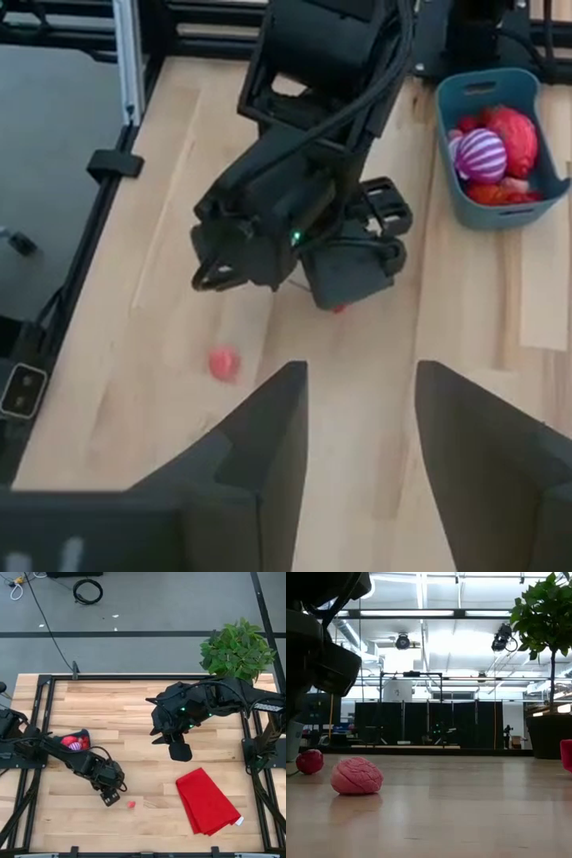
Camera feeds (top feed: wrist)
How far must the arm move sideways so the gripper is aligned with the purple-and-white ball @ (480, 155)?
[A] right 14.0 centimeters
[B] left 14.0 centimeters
A
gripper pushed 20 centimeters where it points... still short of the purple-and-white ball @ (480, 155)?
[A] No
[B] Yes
B
